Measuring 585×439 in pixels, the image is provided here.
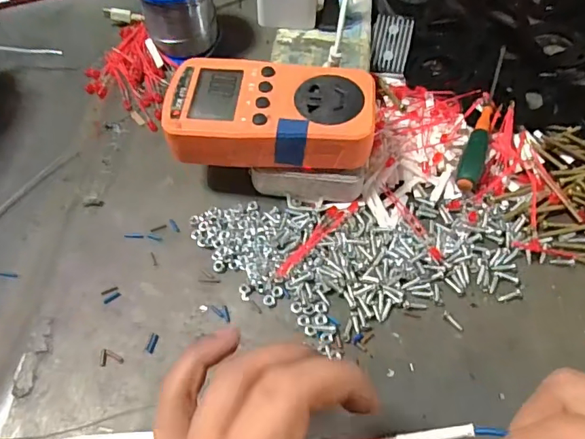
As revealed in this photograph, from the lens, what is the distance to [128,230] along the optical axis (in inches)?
12.54

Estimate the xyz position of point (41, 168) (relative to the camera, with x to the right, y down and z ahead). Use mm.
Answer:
(-181, -37, 343)

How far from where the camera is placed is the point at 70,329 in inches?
10.96

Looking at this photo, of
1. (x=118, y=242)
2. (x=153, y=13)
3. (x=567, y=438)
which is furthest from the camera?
(x=153, y=13)

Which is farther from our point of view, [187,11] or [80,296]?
[187,11]

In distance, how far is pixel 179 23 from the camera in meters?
0.386

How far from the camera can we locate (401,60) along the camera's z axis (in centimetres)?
38.8

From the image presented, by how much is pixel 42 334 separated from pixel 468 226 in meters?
0.272

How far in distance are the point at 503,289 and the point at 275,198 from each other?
0.515 feet

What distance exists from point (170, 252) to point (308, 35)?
0.199 meters

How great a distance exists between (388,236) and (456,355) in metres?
0.082

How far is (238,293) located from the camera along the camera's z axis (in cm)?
29.3

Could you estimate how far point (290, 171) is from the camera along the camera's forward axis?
0.990 ft

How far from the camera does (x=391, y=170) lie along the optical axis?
0.330 metres

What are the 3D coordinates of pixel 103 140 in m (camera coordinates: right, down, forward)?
(-0.142, -0.059, 0.357)

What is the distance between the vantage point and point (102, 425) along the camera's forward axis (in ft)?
0.821

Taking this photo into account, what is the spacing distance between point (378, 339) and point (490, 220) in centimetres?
11.5

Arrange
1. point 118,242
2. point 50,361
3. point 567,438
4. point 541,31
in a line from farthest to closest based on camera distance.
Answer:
1. point 541,31
2. point 118,242
3. point 50,361
4. point 567,438

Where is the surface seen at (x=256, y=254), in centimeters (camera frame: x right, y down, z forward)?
(-2.3, 2.2, 30.2)

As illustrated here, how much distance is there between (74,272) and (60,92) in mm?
165

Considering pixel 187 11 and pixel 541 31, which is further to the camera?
pixel 541 31

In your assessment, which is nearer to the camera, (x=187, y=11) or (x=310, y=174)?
(x=310, y=174)

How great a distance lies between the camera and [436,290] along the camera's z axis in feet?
0.959
